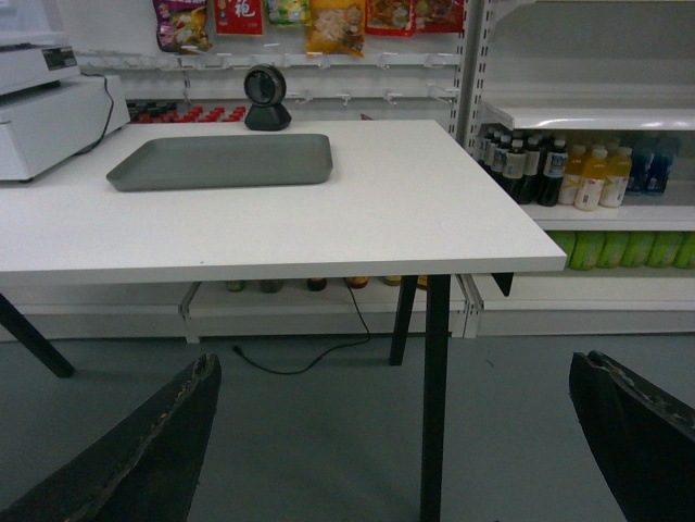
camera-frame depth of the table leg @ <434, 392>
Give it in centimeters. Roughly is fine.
80 centimeters
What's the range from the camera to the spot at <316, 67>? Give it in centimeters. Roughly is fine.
139 centimeters
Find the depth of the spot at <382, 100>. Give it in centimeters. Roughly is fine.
145 centimeters
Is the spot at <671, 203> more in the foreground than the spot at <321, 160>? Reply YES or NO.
NO
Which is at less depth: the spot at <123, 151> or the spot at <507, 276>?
the spot at <507, 276>
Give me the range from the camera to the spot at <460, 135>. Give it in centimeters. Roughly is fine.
153 centimeters
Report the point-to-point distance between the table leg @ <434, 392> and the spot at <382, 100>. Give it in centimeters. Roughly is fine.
102 centimeters
